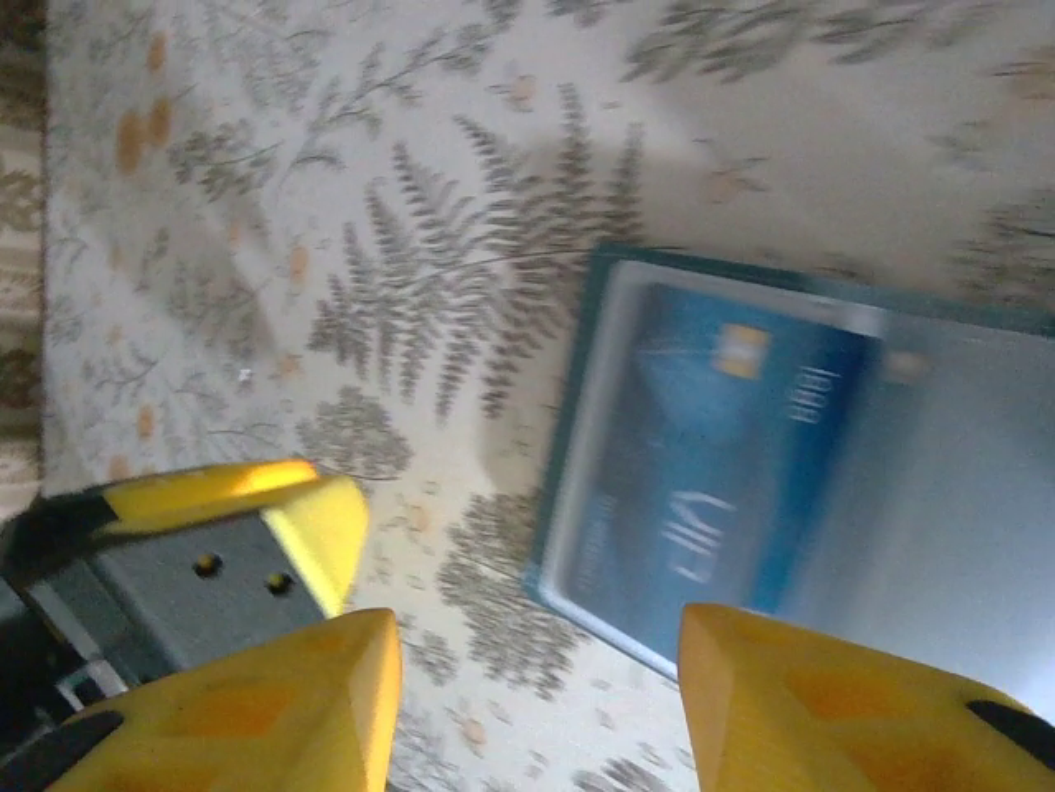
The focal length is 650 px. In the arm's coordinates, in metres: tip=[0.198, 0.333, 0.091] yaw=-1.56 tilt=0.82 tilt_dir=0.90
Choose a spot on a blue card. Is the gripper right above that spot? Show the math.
Blue card: pixel (724, 446)
Spot straight below the gripper: (729, 559)
Offset right in the image ≈ 0.000 m
Offset up in the image ≈ 0.026 m
Image right, in the arm's axes = (cos(yaw), sin(yaw)) = (cos(-1.56), sin(-1.56)) = (0.011, -1.000)
Image up, in the arm's axes = (-sin(yaw), cos(yaw)) = (1.000, 0.011)
Move = offset right × image right + offset up × image up = 0.000 × (0.011, -1.000) + 0.026 × (1.000, 0.011) = (0.026, 0.000) m
Goal = tip + move = (0.198, 0.333) + (0.026, 0.000) = (0.224, 0.333) m
Length of the move = √(0.026² + 0.000²) = 0.026 m
Lined up (within 0.02 m)? 0.026 ≥ 0.02, so no
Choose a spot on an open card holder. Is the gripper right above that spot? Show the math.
Open card holder: pixel (940, 479)
Spot straight below the gripper: (729, 559)
Offset right in the image ≈ 0.042 m
Offset up in the image ≈ 0.020 m
Image right, in the arm's axes = (cos(yaw), sin(yaw)) = (cos(-1.56), sin(-1.56)) = (0.011, -1.000)
Image up, in the arm's axes = (-sin(yaw), cos(yaw)) = (1.000, 0.011)
Move = offset right × image right + offset up × image up = 0.042 × (0.011, -1.000) + 0.020 × (1.000, 0.011) = (0.020, -0.042) m
Goal = tip + move = (0.198, 0.333) + (0.020, -0.042) = (0.218, 0.291) m
Length of the move = √(0.020² + (-0.042)²) = 0.047 m
Lined up (within 0.02 m)? 0.047 ≥ 0.02, so no
